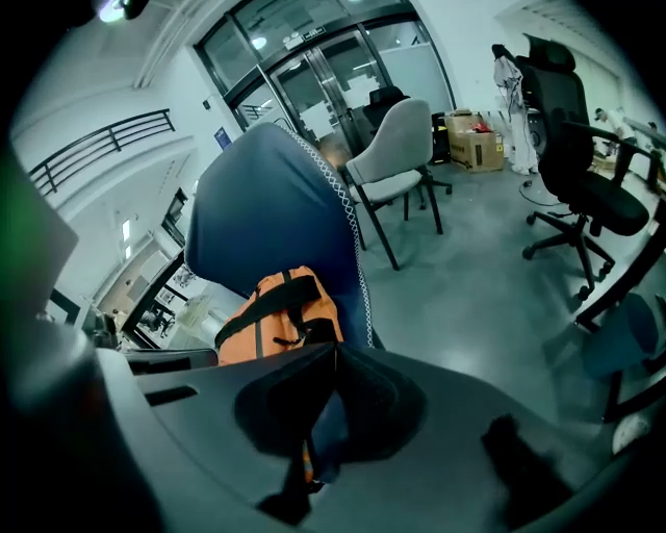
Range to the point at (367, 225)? Roughly 1.355m.
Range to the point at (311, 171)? Roughly 0.222m.
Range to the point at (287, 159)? Roughly 0.227m.
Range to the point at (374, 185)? Roughly 0.821m.
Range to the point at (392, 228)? Roughly 1.190m.
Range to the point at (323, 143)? Roughly 2.166m.
